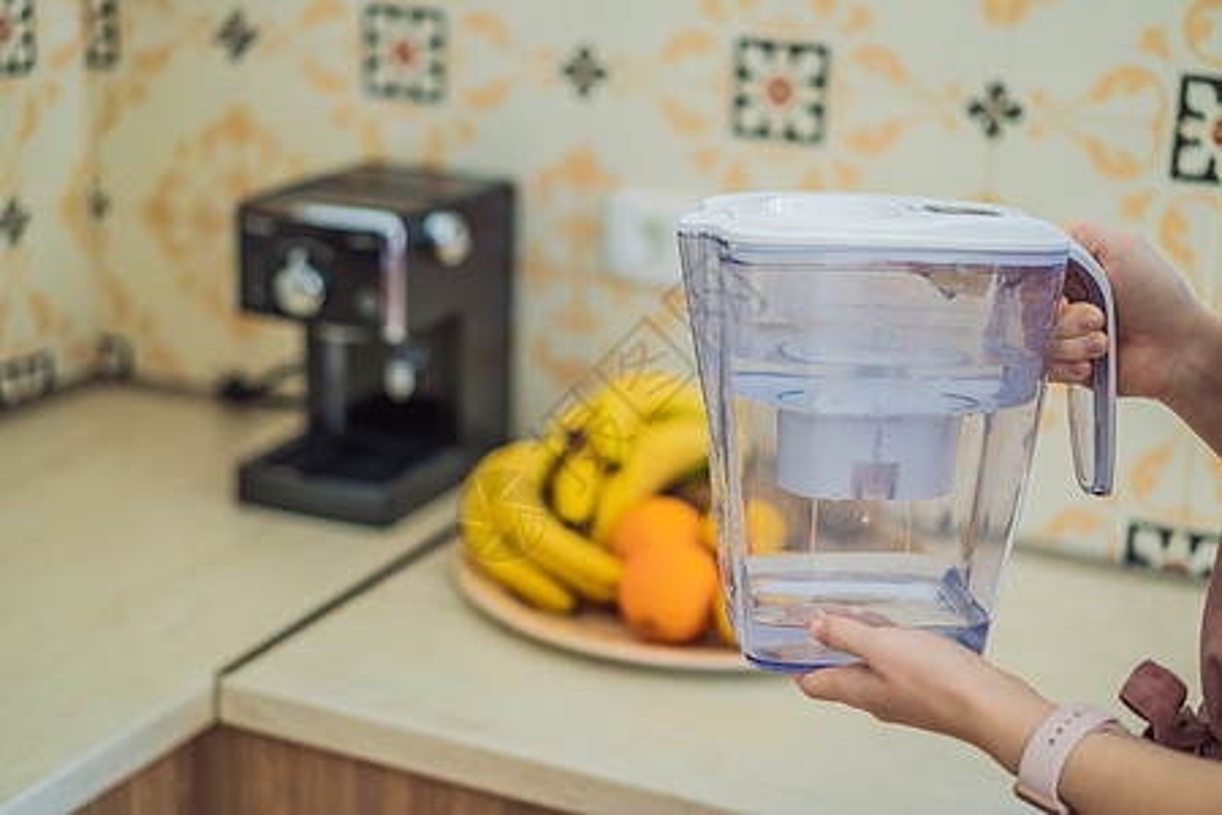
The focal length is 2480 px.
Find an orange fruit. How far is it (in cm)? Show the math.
Pixel: (669, 593)
Edges: (636, 634), (701, 547)
Size in the image = sqrt((701 - 636)^2 + (634 - 547)^2) = 109 px
True size ≈ 7.5 cm
Depth = focal length * true size / size in the image = 2480 * 7.5 / 109 = 170.6 cm
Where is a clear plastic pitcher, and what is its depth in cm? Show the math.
Pixel: (875, 406)
Edges: (843, 661), (908, 199)
Size in the image = sqrt((908 - 843)^2 + (661 - 199)^2) = 467 px
True size ≈ 25.6 cm
Depth = focal length * true size / size in the image = 2480 * 25.6 / 467 = 135.9 cm
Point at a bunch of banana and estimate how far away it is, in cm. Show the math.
Pixel: (579, 487)
Edges: (490, 574), (691, 384)
Size in the image = sqrt((691 - 490)^2 + (574 - 384)^2) = 277 px
True size ≈ 19.9 cm
Depth = focal length * true size / size in the image = 2480 * 19.9 / 277 = 178.2 cm
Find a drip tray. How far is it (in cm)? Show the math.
Pixel: (354, 476)
Edges: (240, 482), (468, 471)
Size in the image = sqrt((468 - 240)^2 + (482 - 471)^2) = 228 px
True size ≈ 18.1 cm
Depth = focal length * true size / size in the image = 2480 * 18.1 / 228 = 196.9 cm
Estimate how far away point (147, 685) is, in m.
1.657
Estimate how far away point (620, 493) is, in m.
1.780
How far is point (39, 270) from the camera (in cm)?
217.4
